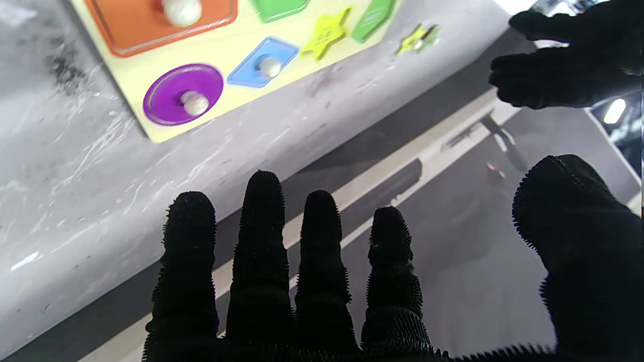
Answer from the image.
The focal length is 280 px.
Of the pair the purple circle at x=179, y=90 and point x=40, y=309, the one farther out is point x=40, y=309.
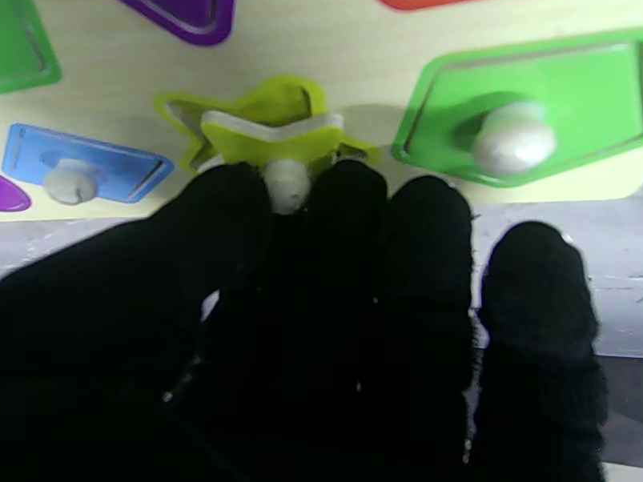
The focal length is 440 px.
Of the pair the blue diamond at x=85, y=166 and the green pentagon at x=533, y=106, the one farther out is the blue diamond.
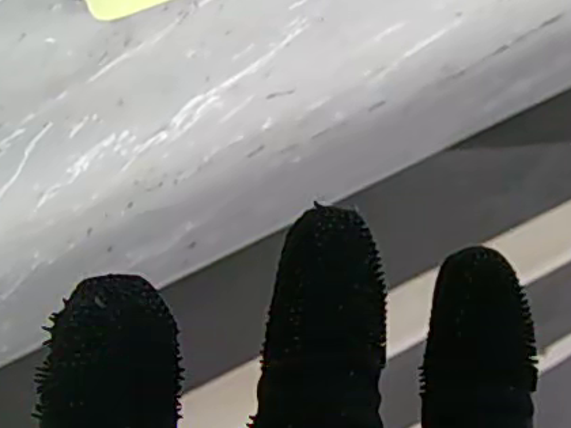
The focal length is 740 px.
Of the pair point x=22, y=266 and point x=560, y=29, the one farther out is point x=560, y=29.
